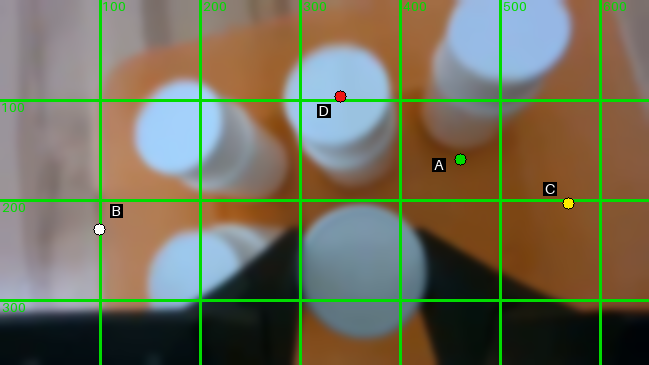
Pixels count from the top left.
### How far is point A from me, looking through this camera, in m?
0.171 m

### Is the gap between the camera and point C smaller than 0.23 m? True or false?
true

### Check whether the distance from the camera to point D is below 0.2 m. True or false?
true

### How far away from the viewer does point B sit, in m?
0.209 m

